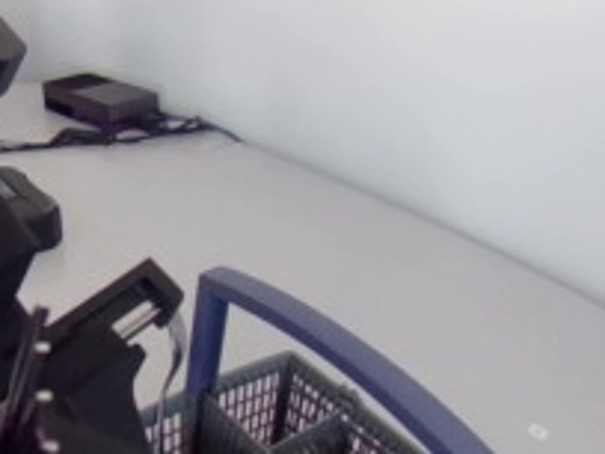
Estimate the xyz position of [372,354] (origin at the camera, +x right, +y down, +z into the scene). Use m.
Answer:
(0.032, 0.053, 0.291)

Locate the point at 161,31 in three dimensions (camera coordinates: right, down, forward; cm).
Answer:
(-25.0, -37.0, 122.3)

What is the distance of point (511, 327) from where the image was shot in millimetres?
719

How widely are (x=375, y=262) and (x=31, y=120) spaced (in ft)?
2.519

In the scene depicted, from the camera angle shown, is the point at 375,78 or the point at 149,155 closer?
the point at 375,78

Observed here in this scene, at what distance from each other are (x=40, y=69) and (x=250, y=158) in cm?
79.7

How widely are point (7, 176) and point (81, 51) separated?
2.229 feet

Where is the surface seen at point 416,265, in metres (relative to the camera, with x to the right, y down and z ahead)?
(0.143, 0.045, 0.824)

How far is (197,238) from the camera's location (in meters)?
0.837

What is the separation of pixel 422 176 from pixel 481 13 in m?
0.243

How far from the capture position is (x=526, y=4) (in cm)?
75.8

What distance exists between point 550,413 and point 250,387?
328 millimetres

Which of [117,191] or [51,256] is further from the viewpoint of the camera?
[117,191]

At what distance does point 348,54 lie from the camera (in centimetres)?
96.6

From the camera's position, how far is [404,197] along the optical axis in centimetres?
97.2

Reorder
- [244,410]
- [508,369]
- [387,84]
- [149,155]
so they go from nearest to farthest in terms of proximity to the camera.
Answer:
[244,410] → [508,369] → [387,84] → [149,155]

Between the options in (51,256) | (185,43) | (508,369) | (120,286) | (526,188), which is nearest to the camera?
(120,286)

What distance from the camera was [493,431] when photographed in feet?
1.873

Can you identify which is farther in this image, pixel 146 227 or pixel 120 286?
pixel 146 227

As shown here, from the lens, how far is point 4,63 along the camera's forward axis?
7.25 inches

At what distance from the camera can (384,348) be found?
666mm

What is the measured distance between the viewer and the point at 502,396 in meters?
0.616

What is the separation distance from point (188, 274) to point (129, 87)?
0.630 m
